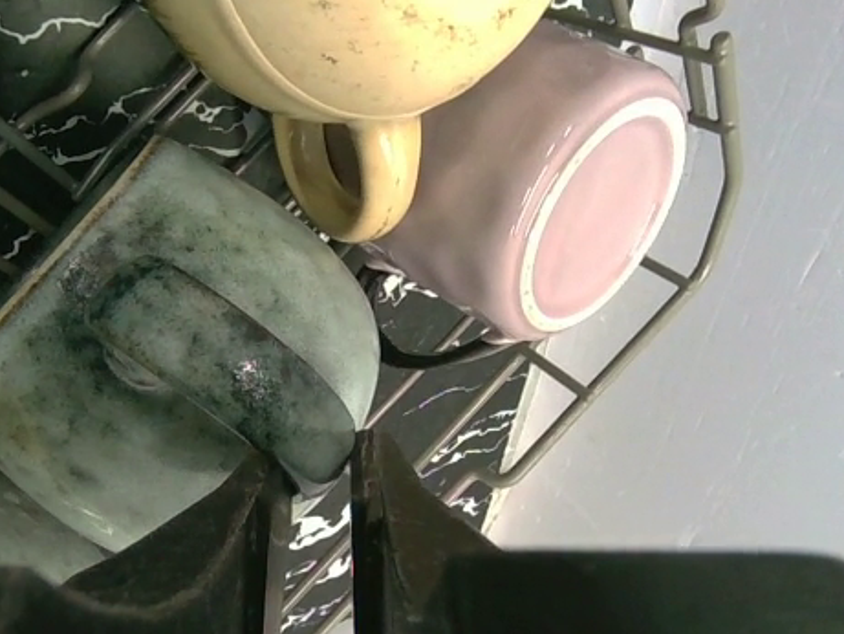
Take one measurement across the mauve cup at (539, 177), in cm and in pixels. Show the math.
True size ≈ 7.6 cm
Edges: (475, 314), (603, 44)
Size in the image = sqrt((603 - 475)^2 + (314 - 44)^2) = 299 px
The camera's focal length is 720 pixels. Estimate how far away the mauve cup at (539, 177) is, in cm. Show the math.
Distance from the camera = focal length * true size / size in the image = 720 * 7.6 / 299 = 18.3 cm
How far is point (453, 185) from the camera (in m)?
0.18
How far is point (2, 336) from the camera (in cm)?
14.5
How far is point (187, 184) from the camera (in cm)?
14.7
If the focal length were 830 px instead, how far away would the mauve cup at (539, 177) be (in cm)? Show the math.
Distance from the camera = focal length * true size / size in the image = 830 * 7.6 / 299 = 21.1 cm
